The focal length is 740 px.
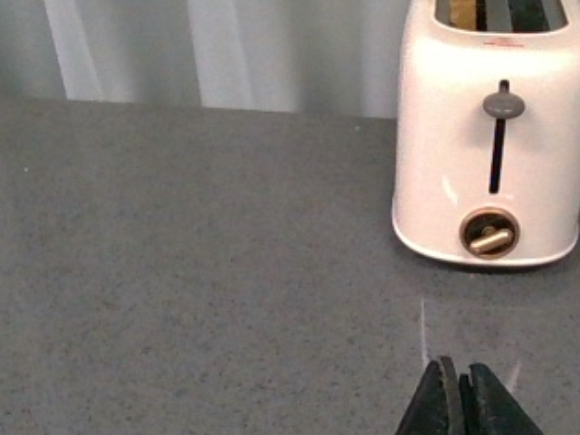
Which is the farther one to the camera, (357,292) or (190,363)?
(357,292)

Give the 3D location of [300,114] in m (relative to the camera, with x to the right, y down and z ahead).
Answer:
(0.012, -0.106, 0.774)

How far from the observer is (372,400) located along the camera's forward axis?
1.381 feet

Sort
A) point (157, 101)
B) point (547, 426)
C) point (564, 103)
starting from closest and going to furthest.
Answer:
point (547, 426)
point (564, 103)
point (157, 101)

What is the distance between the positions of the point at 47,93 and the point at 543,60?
0.590 m

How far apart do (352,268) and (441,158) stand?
11.0 cm

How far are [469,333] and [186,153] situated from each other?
34.9cm

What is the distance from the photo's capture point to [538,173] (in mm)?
455

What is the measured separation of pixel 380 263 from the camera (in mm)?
537

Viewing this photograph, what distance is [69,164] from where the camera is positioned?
70.4cm

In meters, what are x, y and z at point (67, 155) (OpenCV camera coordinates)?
(-0.203, -0.057, 0.719)

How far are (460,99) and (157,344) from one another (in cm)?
24.2

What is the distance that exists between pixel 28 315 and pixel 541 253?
34.6cm

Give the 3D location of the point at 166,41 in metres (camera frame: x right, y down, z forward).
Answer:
(-0.124, -0.179, 0.784)

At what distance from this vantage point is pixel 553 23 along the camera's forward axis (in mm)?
489

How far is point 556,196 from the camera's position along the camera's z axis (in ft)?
1.535

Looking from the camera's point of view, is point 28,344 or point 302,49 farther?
point 302,49

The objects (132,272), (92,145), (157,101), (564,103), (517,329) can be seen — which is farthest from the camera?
(157,101)

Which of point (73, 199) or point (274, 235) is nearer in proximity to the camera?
point (274, 235)

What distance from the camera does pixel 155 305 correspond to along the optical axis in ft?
1.683

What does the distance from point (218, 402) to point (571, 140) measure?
267mm

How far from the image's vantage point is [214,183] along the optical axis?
0.656m

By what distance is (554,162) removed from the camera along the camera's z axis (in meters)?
0.453
